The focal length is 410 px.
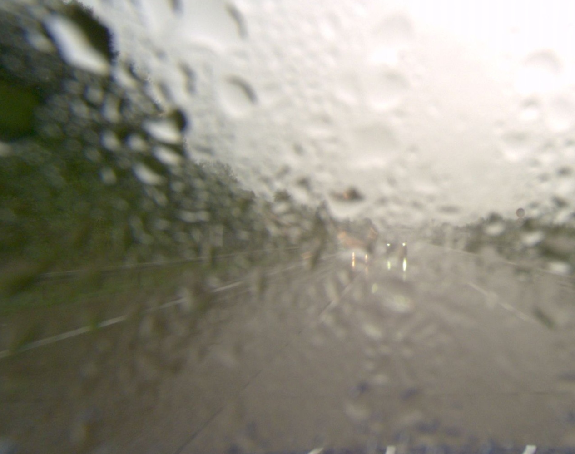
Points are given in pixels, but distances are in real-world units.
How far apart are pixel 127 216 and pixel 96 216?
11.3 feet

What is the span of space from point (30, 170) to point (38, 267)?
507cm

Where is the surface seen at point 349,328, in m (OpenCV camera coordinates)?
(1.15, 1.80, 7.26)

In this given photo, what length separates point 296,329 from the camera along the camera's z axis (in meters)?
7.67

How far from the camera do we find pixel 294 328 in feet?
25.5

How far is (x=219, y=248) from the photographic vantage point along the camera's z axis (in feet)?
110

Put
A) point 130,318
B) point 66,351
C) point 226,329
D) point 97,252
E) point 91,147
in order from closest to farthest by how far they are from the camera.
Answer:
point 66,351 < point 226,329 < point 130,318 < point 97,252 < point 91,147

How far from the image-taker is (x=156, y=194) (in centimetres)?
3463

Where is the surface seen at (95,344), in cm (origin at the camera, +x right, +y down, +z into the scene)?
(-294, 192, 766)

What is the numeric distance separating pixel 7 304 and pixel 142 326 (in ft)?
21.1

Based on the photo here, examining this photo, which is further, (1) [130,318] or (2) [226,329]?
(1) [130,318]

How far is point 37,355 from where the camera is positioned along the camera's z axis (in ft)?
23.8

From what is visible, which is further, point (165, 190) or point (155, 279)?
point (165, 190)

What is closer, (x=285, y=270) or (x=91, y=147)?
(x=285, y=270)

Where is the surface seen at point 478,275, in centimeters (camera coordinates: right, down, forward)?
(737, 188, 1466)

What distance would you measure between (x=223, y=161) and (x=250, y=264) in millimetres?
44400

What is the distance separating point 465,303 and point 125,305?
28.7ft

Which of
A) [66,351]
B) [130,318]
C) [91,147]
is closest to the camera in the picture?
[66,351]

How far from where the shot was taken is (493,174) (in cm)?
3036

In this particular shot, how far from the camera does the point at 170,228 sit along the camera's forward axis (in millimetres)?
34539

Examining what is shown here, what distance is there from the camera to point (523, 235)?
22.4 m

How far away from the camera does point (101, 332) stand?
8768 mm

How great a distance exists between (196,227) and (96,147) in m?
15.5
